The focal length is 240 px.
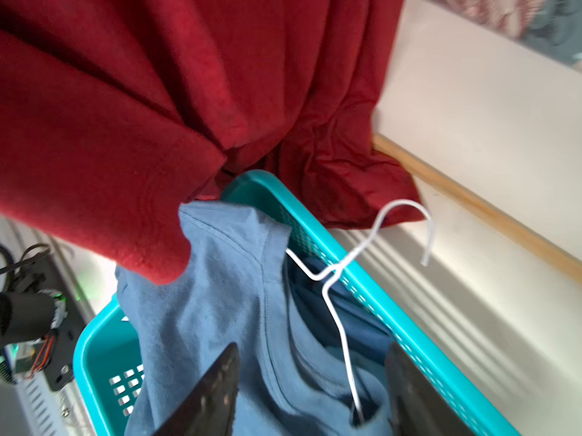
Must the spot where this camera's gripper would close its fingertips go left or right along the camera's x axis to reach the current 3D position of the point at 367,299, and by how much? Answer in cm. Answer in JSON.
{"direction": "right", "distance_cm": 6.0}

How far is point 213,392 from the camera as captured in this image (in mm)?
80

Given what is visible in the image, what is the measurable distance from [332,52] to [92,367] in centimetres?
38.6

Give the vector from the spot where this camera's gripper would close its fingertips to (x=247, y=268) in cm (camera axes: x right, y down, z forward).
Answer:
(-4.6, -0.7, 13.2)

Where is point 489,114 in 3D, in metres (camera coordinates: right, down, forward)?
(0.277, -0.135, 0.318)

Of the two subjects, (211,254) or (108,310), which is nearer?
(211,254)

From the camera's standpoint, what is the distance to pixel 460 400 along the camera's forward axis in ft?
0.569

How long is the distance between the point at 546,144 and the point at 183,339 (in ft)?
1.523

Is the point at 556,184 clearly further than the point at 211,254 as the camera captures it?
Yes

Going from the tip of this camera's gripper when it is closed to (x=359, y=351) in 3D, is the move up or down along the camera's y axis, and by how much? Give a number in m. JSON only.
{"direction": "down", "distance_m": 0.063}

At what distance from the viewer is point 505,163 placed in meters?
0.297

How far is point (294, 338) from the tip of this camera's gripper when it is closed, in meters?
0.116

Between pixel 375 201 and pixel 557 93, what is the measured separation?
287 millimetres

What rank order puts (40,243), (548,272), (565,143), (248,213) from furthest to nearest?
(40,243)
(565,143)
(548,272)
(248,213)

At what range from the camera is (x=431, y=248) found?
11.57 inches

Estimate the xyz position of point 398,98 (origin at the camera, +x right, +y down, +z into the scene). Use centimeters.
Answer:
(16.5, -16.9, 35.7)

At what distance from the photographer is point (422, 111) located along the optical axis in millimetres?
343

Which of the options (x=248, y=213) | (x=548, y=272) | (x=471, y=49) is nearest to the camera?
(x=248, y=213)

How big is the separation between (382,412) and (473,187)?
0.892ft

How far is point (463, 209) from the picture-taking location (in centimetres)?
29.5

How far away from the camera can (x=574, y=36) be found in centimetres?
31.1

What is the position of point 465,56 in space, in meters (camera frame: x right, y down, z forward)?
(0.266, -0.229, 0.348)

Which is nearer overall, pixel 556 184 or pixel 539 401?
pixel 539 401

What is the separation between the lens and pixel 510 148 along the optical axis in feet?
0.983

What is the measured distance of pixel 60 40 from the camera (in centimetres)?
9.3

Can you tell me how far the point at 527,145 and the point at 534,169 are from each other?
0.105 ft

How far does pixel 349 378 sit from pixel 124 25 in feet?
0.788
